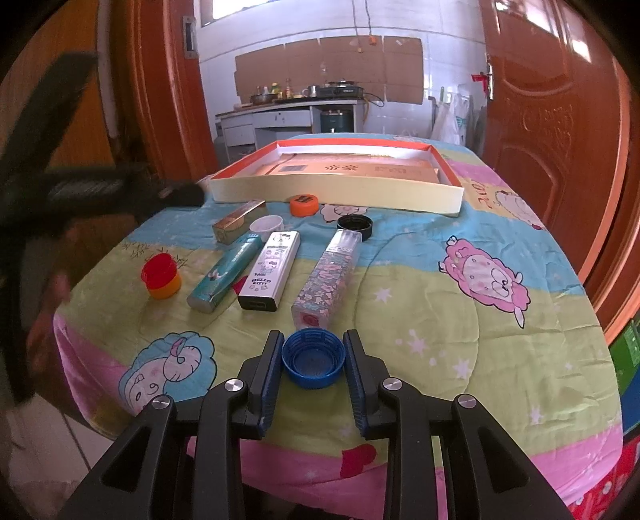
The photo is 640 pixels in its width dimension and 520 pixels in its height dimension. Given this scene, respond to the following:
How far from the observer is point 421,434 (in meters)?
0.052

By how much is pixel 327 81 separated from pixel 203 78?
1449mm

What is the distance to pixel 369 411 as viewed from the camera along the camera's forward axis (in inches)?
2.70

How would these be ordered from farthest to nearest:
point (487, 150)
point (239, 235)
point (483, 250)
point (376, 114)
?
point (376, 114) > point (487, 150) > point (239, 235) > point (483, 250)

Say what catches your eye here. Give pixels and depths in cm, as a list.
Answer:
- blue cap (313, 357): 11.5 cm

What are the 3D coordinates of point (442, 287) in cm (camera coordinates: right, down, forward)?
(8.7, 0.9, 15.3)

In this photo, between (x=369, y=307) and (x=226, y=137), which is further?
(x=226, y=137)

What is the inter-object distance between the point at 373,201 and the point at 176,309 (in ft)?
0.689

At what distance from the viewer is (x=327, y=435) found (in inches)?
3.62

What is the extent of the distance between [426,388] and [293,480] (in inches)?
2.97

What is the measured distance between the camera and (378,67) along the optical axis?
1519 mm

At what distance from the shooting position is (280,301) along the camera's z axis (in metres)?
0.158

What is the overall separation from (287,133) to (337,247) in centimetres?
220.0

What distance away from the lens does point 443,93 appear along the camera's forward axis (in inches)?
59.12

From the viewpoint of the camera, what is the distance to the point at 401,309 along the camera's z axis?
14.2cm

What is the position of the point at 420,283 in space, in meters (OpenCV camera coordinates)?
(0.071, 0.006, 0.158)

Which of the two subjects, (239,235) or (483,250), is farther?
(239,235)

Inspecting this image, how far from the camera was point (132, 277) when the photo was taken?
0.190 meters
